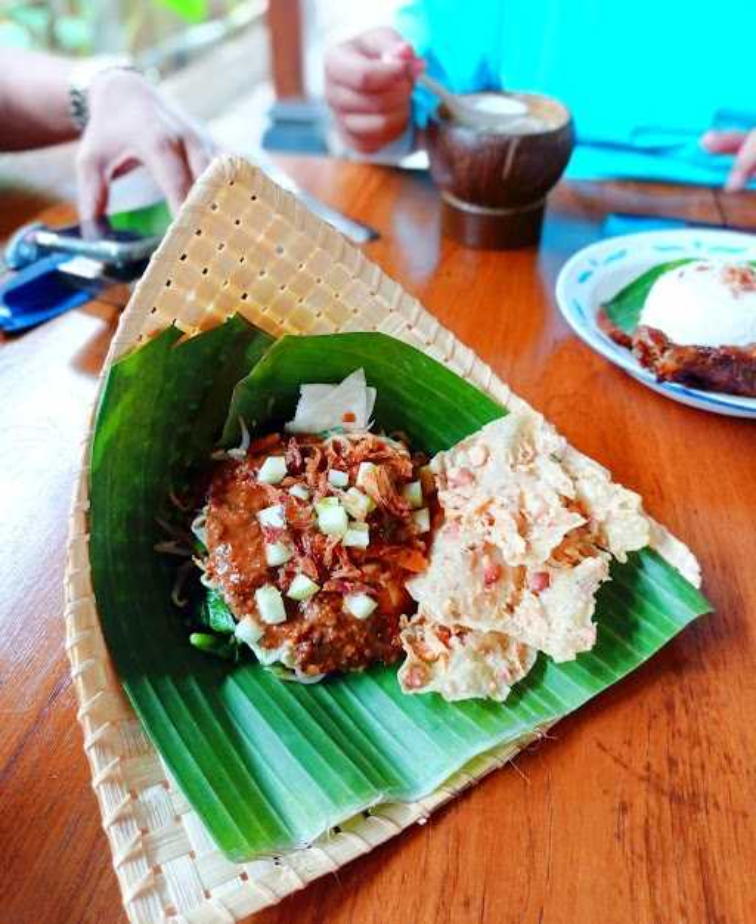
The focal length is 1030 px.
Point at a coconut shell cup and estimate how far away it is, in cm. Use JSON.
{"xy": [498, 174], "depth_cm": 68.3}
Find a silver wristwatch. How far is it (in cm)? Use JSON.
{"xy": [86, 81], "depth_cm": 77.1}
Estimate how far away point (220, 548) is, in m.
0.47
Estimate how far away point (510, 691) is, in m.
0.46
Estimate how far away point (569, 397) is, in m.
0.61
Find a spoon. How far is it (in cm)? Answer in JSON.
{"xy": [479, 108], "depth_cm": 70.9}
